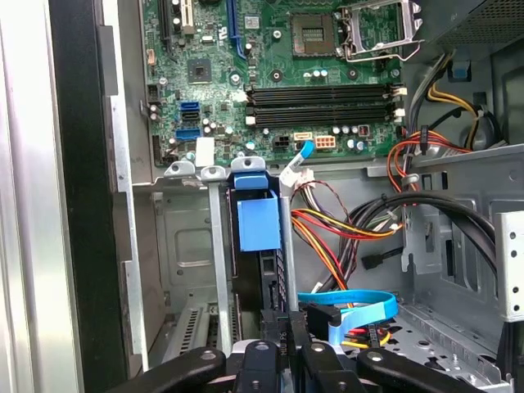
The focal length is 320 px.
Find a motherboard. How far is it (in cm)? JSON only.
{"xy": [251, 77], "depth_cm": 30.3}
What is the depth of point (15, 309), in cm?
30.4
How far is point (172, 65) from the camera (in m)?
0.296
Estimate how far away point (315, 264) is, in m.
0.324
